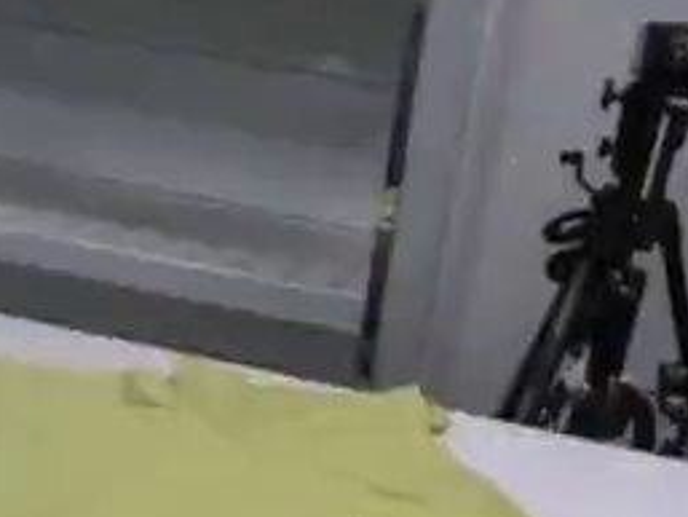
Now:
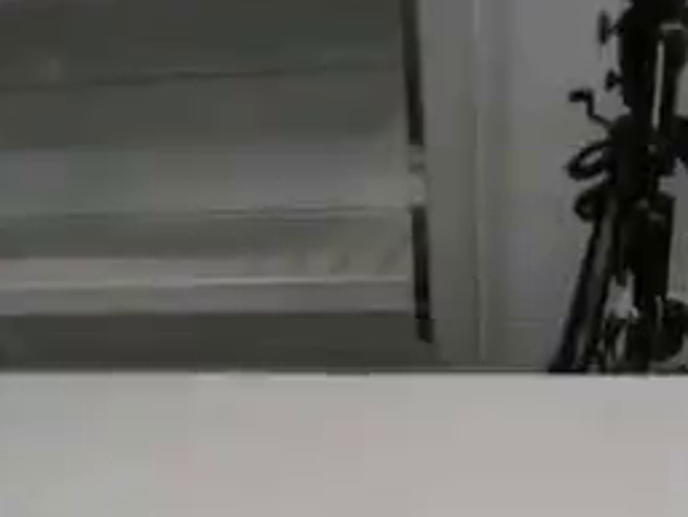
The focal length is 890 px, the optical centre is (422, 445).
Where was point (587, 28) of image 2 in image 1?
[590, 92]
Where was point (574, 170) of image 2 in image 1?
[550, 233]
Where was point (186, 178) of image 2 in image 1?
[149, 150]
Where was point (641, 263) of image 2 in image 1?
[600, 337]
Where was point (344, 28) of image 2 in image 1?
[346, 36]
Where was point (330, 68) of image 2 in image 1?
[324, 73]
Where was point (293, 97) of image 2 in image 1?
[279, 94]
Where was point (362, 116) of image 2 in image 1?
[343, 131]
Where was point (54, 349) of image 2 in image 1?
out of view
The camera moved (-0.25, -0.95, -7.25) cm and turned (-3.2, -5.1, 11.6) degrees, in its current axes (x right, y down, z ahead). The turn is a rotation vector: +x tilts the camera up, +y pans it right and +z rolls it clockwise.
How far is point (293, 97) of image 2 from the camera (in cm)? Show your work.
Match in image 1: (279, 94)
Lens distortion: small
Corrected for the turn = (279, 94) rotated by (3.2, 5.1, -11.6) degrees = (283, 70)
Parallax in y = 70 - 97 = -27 px
Pixels from centre = 70 - 445 = -375 px
Depth = (focal length · move down - pixels from centre · move ahead) / parallax = (890 · (-0.95) - (-375) · (-7.25)) / (-27) = (-845.5 - 2718.75) / (-27) = -3564.25 / (-27) = 132.0 cm
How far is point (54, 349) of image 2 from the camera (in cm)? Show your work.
Match in image 1: out of view, so can't triangulate
Estimated depth ≈ 151.8 cm
